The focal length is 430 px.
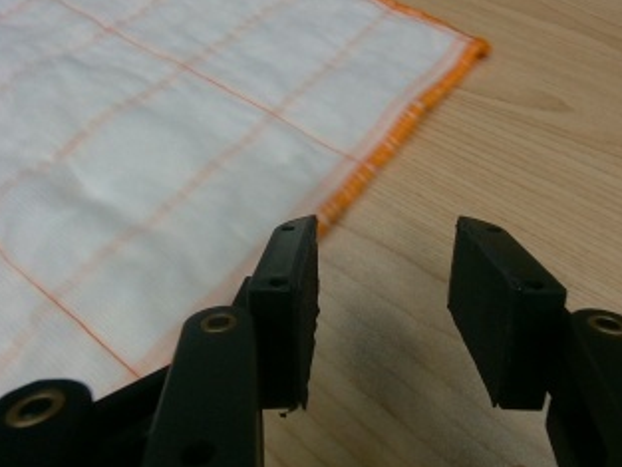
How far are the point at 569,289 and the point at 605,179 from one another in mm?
49

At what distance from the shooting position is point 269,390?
0.248ft

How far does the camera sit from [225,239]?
140mm

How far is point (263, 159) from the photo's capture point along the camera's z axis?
0.512ft

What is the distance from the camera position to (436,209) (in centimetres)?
14.3

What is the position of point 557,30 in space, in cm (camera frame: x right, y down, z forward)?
(11.4, -9.4, 19.0)

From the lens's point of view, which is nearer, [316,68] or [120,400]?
[120,400]

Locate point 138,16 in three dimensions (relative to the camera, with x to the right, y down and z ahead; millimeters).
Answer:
(-78, -98, 201)

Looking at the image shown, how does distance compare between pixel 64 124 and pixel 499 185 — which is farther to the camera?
pixel 64 124

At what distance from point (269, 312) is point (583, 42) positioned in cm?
19.8

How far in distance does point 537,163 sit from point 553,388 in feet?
0.351

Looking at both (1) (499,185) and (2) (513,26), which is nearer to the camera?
(1) (499,185)

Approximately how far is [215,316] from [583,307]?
0.362 ft

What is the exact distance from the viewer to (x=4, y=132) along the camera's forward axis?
6.56 inches

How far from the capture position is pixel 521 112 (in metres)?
0.164

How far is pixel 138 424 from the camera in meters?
0.065

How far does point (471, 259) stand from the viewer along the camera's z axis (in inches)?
3.20

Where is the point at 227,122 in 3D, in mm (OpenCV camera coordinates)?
(-31, -42, 166)

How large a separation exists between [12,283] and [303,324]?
105 millimetres

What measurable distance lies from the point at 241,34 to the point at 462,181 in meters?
0.118

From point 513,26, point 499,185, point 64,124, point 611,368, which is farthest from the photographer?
point 513,26

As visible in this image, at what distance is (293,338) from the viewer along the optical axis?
7.3 centimetres

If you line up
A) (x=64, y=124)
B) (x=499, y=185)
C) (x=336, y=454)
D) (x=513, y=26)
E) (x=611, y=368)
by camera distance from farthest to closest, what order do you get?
(x=513, y=26) → (x=64, y=124) → (x=499, y=185) → (x=336, y=454) → (x=611, y=368)
